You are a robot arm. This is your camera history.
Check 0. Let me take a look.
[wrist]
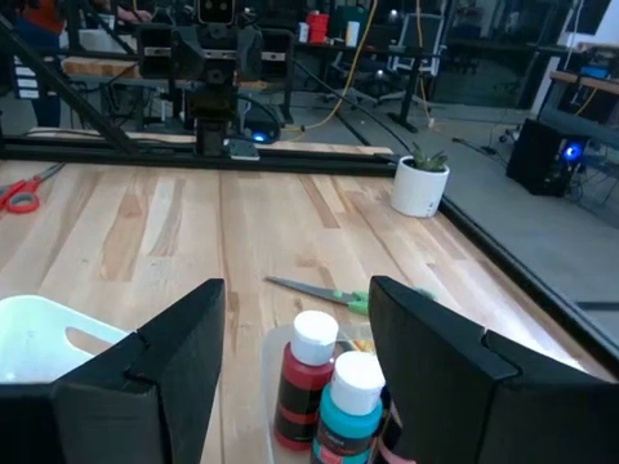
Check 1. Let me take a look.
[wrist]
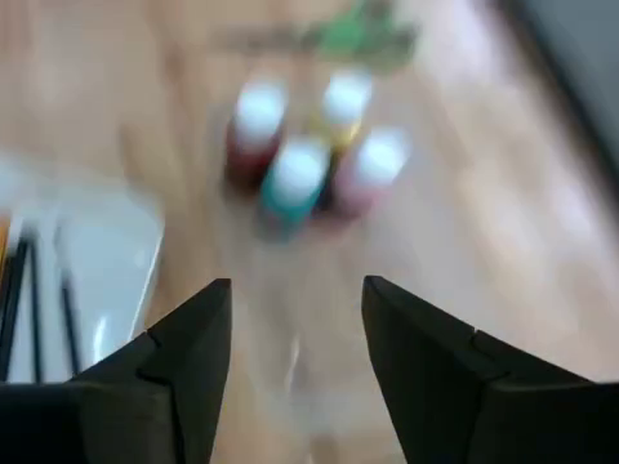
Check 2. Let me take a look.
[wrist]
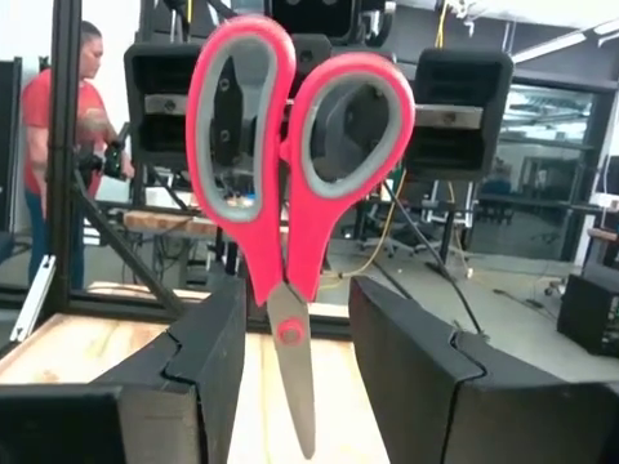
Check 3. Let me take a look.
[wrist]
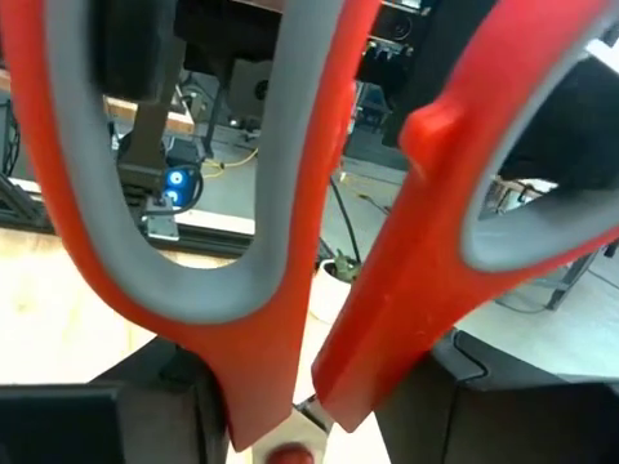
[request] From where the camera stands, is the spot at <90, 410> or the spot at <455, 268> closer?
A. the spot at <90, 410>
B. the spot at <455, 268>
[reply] A
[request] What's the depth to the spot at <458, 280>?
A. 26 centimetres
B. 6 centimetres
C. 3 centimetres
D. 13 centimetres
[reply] B
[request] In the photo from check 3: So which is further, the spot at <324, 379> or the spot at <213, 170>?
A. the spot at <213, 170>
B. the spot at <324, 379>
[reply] A
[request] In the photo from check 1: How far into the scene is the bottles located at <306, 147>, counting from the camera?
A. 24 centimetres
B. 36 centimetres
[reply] A
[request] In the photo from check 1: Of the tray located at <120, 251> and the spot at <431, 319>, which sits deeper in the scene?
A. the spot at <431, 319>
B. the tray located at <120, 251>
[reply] B
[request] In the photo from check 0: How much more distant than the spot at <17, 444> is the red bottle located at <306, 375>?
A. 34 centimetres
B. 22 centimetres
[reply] B
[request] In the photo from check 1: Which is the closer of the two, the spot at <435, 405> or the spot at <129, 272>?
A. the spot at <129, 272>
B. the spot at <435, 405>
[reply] B
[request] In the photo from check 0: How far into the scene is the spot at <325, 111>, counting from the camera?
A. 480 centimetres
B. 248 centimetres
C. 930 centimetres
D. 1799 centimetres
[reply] A
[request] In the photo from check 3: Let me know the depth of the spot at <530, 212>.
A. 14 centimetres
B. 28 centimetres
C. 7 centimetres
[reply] C
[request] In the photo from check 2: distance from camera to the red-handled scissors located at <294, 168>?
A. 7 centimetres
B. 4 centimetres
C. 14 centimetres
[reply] C
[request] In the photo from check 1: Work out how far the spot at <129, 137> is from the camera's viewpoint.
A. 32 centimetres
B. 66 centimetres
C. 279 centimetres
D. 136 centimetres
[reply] A
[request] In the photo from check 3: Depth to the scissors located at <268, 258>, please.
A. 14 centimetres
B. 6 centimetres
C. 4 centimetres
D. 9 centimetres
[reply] B
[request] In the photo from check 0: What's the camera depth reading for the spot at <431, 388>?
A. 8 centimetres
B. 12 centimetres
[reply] A
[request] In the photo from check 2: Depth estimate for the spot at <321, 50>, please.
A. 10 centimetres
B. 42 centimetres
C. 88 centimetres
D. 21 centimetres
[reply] D
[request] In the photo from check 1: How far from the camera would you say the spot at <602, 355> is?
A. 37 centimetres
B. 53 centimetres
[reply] A
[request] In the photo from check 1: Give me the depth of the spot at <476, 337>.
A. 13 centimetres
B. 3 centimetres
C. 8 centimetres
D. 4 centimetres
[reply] C
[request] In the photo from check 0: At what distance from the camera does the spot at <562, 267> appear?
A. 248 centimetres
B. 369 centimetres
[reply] A
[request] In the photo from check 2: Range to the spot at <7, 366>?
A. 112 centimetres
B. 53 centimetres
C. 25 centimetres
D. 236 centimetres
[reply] B
